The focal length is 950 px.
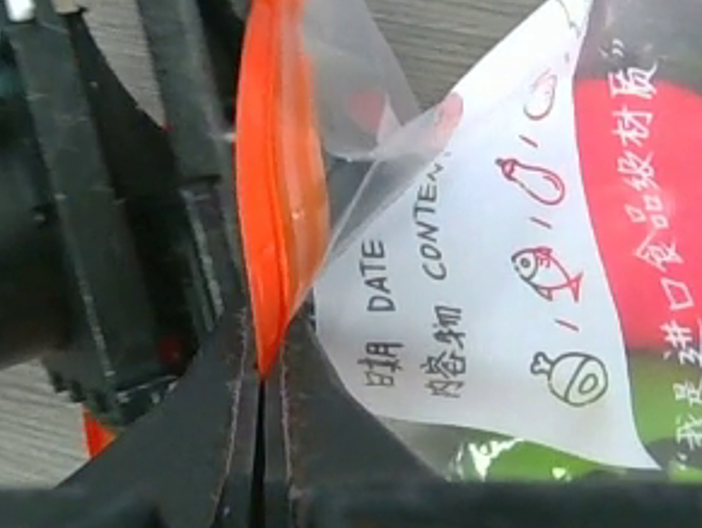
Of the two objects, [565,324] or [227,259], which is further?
[565,324]

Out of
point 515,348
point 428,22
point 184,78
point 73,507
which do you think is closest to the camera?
point 73,507

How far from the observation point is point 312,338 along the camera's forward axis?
0.427 ft

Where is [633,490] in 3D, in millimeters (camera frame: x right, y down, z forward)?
(10, 8, 36)

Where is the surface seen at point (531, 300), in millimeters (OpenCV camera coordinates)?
(38, 7, 205)

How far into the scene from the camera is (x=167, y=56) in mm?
165

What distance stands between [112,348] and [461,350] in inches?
2.79

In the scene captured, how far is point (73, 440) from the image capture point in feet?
1.043

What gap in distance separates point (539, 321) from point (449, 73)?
13.9 cm

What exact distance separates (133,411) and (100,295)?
2.2 cm

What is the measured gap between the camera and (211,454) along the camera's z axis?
0.293 feet

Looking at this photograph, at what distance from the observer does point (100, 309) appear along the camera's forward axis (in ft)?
0.552

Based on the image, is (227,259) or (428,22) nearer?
(227,259)

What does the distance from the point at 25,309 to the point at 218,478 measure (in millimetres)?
105

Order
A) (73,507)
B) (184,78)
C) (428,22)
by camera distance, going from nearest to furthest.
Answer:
(73,507)
(184,78)
(428,22)

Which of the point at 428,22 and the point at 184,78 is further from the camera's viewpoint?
the point at 428,22

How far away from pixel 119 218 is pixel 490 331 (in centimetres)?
8.0

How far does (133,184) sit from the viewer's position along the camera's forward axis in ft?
0.599

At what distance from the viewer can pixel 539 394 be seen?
0.202 m

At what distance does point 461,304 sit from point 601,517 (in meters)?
0.163

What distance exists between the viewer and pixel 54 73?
168mm

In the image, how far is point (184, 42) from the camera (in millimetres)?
160

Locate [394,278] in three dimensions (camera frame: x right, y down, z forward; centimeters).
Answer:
(0.8, 0.3, 19.1)
